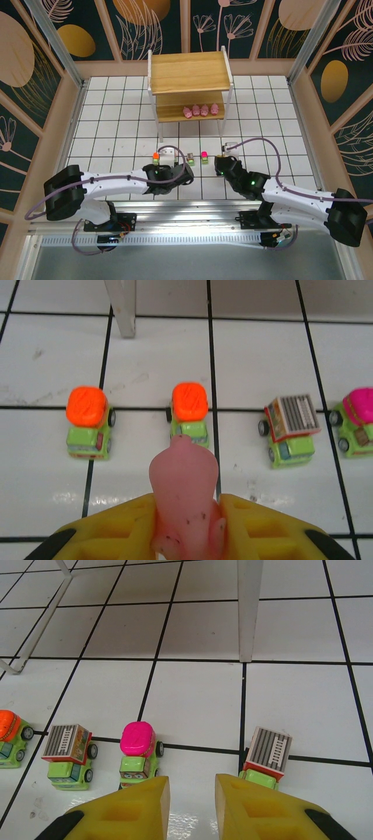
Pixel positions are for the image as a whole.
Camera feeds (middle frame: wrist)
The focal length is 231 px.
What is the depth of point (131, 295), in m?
0.211
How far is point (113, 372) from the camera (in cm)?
20.8
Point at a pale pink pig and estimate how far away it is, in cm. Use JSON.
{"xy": [183, 496], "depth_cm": 7.7}
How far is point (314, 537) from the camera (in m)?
0.060
